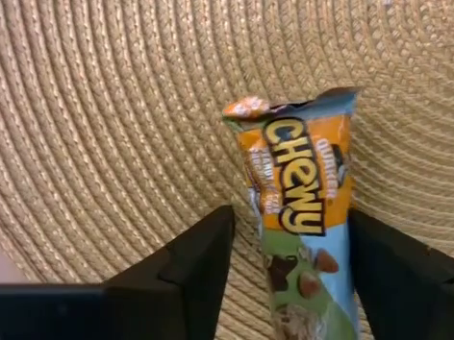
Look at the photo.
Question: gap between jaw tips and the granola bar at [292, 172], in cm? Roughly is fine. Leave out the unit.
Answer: 3

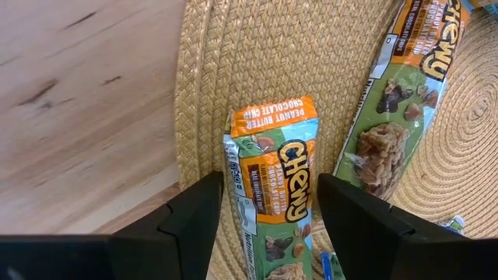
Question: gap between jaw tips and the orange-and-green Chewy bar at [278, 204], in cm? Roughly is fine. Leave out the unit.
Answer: 1

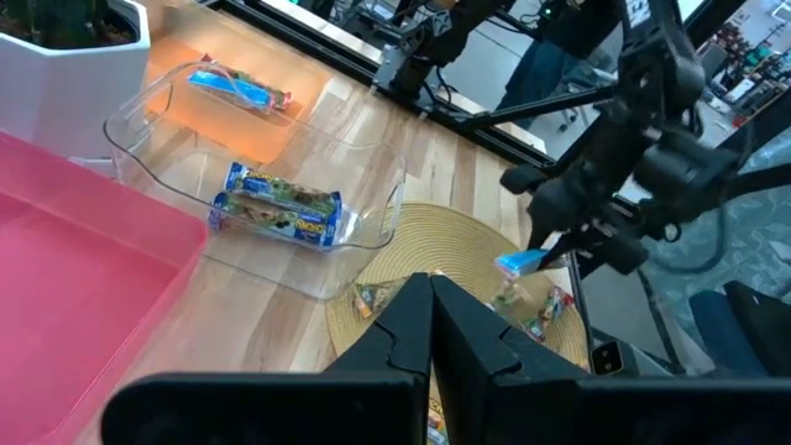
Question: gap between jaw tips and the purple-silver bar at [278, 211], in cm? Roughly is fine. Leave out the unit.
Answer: 36

